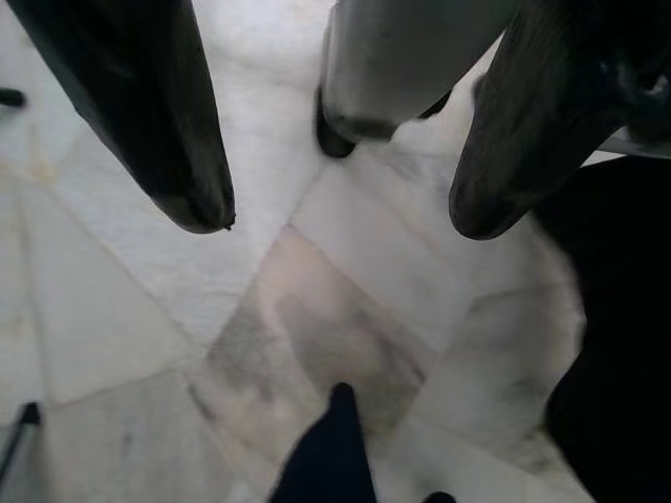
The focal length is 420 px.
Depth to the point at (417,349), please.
The camera is 24.9 in from the point at (417,349).
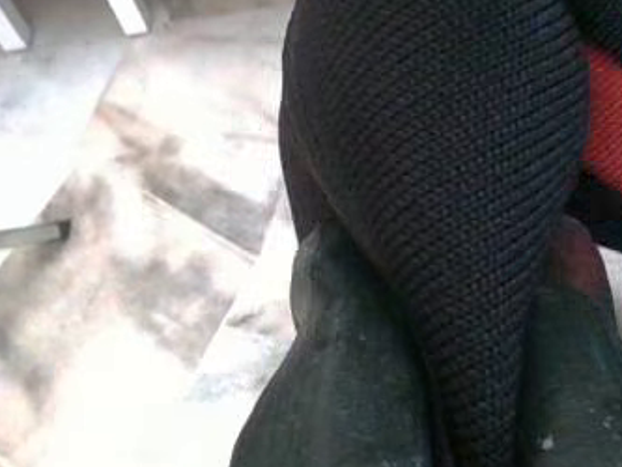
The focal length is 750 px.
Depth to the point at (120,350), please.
The camera is 33.3 in from the point at (120,350).
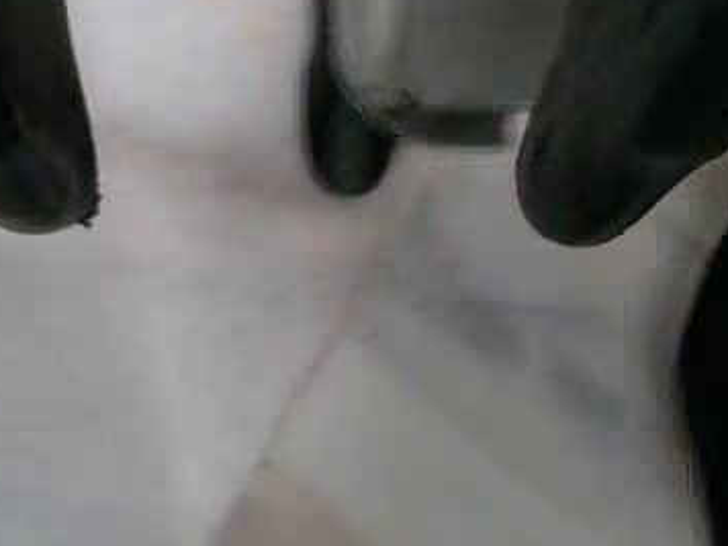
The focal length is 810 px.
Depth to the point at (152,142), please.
The camera is 23.1 in from the point at (152,142).
